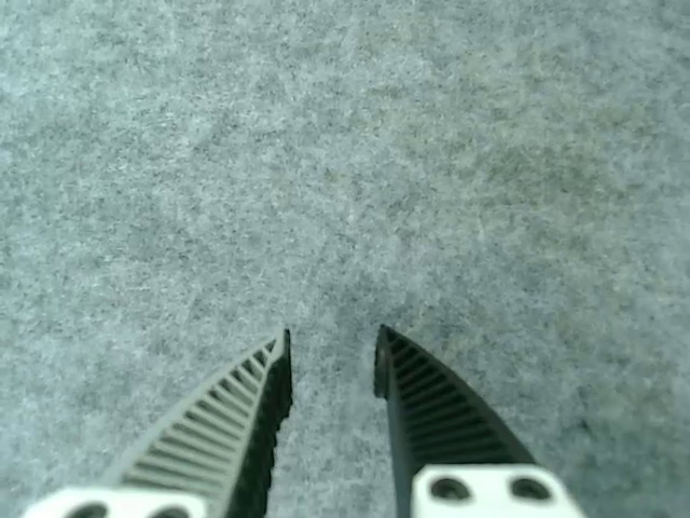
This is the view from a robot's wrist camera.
1. Give the depth of the surface at 575,57 relative to the camera. Use cm. Round it.
18 cm or so.
2. Report the depth difference of the surface at 622,411 with respect to the surface at 224,412. Use cm. Round it.
Estimated 6 cm.
3. Estimate the camera's range to the table cover seen at 345,130. Use cm. Round it.
It's about 17 cm away.
4. please estimate depth for the surface at 482,183
Use cm. Round it.
17 cm from the camera.
